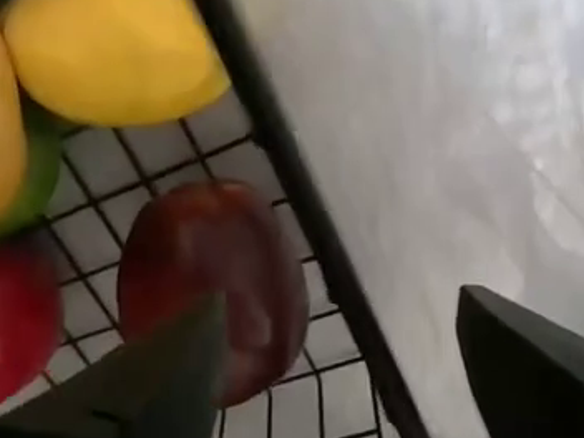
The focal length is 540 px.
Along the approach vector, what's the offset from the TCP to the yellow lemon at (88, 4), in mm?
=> About 65 mm.
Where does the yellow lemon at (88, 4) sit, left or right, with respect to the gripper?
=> For the yellow lemon at (88, 4), it's left.
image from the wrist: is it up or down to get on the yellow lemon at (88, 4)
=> Go up.
